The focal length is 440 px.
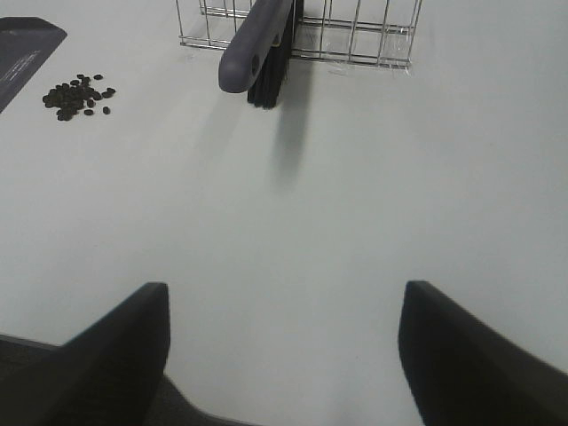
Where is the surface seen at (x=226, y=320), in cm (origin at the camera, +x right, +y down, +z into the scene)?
(-4.6, 9.8, 35.3)

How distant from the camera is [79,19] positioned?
0.617 meters

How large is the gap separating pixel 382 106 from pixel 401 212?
15.2 cm

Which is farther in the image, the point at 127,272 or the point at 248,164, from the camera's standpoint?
the point at 248,164

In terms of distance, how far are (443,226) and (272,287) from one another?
169 millimetres

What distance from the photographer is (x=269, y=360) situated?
33.5cm

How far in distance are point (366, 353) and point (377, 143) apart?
22.8cm

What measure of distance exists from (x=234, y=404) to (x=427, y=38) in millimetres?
512

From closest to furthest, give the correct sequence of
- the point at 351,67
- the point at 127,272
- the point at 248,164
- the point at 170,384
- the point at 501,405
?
the point at 501,405 → the point at 170,384 → the point at 127,272 → the point at 248,164 → the point at 351,67

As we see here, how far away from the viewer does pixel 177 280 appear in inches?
14.75

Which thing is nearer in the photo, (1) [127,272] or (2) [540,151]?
(1) [127,272]

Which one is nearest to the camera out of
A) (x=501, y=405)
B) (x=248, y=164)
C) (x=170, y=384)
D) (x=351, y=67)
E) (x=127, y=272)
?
(x=501, y=405)

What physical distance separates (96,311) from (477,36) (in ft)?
1.862

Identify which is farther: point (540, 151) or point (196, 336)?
point (540, 151)

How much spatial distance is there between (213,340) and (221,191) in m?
0.148

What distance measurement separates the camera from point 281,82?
53.9cm

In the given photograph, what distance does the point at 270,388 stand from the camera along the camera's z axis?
1.059 feet

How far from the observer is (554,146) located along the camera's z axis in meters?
0.476

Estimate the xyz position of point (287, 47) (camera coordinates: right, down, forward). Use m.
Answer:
(0.005, -0.186, 0.550)

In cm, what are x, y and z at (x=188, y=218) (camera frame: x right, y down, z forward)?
(-8.9, 2.0, 41.4)

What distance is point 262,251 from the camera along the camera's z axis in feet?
1.288

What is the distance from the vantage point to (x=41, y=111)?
0.502 m

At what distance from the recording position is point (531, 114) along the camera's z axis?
50.8cm
